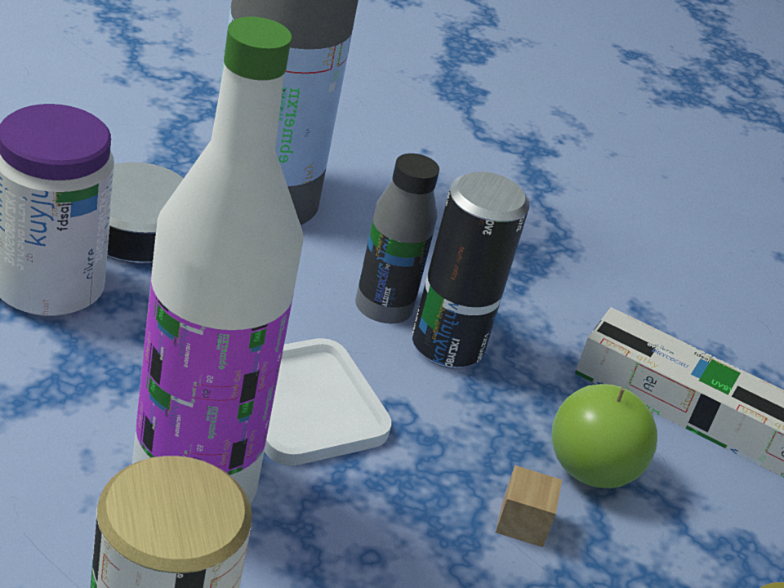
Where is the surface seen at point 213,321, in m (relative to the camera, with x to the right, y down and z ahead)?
(-0.091, 0.014, 0.695)

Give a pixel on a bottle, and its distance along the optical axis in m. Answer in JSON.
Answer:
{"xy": [399, 241], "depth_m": 0.925}

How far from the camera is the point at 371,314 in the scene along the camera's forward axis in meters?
0.967

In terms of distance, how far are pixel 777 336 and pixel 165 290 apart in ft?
1.779

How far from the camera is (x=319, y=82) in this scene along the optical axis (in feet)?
3.156

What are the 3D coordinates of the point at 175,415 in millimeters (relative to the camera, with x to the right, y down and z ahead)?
(-117, 66, 739)

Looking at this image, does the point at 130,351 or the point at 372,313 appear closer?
the point at 130,351

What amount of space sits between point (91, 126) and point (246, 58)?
26.7 cm

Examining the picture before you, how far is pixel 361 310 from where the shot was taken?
0.973m

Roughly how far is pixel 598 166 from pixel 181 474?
0.633 metres

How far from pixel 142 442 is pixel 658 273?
19.01 inches

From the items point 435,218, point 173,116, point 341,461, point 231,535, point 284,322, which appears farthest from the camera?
point 173,116

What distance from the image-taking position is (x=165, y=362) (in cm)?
72.3

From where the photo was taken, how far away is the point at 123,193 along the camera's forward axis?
97.2 centimetres

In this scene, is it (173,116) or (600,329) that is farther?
(173,116)

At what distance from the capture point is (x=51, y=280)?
2.891 ft

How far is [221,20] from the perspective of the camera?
1.276 meters

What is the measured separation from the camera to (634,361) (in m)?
0.934
